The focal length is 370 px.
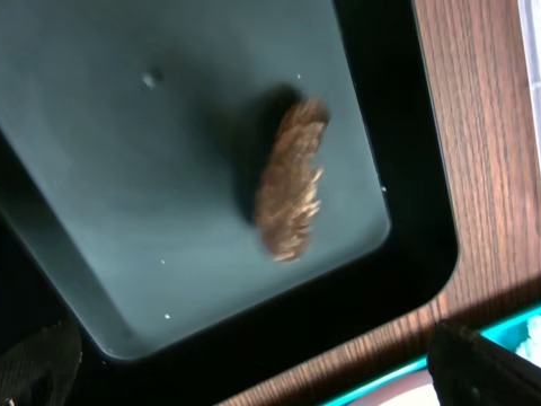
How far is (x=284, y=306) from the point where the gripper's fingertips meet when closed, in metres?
0.110

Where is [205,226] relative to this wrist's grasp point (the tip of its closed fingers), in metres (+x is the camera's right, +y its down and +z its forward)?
(-0.027, -0.023, 0.083)

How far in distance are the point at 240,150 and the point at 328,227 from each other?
0.063 metres

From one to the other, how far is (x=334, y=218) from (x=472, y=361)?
0.394ft

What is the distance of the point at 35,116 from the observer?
0.477 ft

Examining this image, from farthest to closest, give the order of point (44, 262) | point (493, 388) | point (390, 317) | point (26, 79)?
point (390, 317), point (44, 262), point (26, 79), point (493, 388)

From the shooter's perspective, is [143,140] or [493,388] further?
[143,140]

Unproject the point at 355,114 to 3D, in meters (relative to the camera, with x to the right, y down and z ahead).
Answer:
(0.041, -0.043, 0.180)

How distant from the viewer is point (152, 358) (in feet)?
0.636

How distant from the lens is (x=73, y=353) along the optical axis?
0.298 feet

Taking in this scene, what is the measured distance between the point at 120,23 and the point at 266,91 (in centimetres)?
6.6

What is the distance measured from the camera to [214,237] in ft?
0.596

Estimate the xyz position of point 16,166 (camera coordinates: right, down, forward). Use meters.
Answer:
(-0.107, -0.015, 0.149)

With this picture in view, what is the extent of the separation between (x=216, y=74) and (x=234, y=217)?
67 mm

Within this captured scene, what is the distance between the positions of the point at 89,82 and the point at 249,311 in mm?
136

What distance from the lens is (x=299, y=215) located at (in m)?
0.174

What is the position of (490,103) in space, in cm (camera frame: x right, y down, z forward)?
(11.8, -5.3, 19.9)

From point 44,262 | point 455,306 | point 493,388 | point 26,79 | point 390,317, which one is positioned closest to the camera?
point 493,388

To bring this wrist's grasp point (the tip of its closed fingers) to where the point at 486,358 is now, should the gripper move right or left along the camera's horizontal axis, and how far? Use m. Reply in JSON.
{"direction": "right", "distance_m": 0.048}

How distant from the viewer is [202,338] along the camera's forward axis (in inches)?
7.76

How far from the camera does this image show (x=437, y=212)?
0.171 metres

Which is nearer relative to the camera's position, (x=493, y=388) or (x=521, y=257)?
(x=493, y=388)

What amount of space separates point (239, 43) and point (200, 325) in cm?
14.1

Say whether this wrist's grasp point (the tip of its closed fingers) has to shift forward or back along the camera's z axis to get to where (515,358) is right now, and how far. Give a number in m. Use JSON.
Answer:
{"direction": "back", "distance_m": 0.022}

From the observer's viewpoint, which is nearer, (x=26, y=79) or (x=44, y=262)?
(x=26, y=79)

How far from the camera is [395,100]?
0.542 feet

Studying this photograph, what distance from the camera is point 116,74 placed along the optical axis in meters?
0.148
